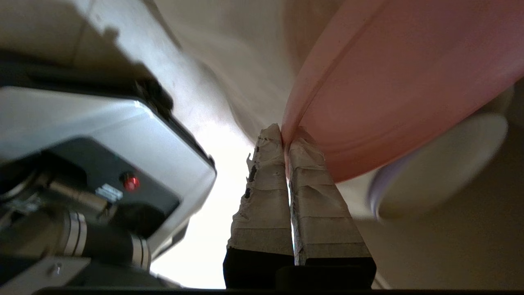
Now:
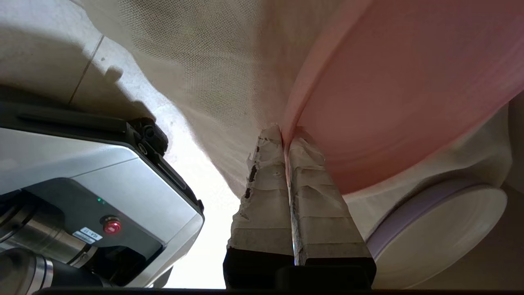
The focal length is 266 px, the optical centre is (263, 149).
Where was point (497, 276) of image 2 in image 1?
[493, 202]
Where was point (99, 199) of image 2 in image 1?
[117, 155]
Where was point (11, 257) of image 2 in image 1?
[46, 212]
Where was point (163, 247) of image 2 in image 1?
[179, 201]
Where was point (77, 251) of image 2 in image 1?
[100, 210]
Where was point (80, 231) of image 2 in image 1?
[101, 187]
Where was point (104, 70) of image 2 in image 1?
[100, 30]
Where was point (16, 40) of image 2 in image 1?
out of view
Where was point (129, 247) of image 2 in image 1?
[149, 203]
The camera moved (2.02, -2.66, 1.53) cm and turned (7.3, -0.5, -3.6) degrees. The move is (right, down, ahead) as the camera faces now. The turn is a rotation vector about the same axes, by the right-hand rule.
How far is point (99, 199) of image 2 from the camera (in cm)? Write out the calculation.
In image 1: (117, 155)
Lens distortion: small
Corrected for the turn = (117, 155) rotated by (-7.3, 0.5, 3.6) degrees = (118, 180)
Parallax in x = 118 − 99 = 19 px
Pixels from centre = 118 − 263 = -145 px
Depth = (focal length × move right − pixels from centre × move ahead) / parallax = (266 × 2.02 − (-145) × 1.53) / 19 = (537.32 − (-221.85)) / 19 = 759.17 / 19 = 40.0 cm
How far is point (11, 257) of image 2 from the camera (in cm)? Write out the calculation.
In image 1: (46, 212)
Lens distortion: small
Corrected for the turn = (46, 212) rotated by (-7.3, 0.5, 3.6) degrees = (37, 234)
Parallax in x = 37 − 11 = 26 px
Pixels from centre = 37 − 263 = -226 px
Depth = (focal length × move right − pixels from centre × move ahead) / parallax = (266 × 2.02 − (-226) × 1.53) / 26 = (537.32 − (-345.78)) / 26 = 883.1 / 26 = 34.0 cm
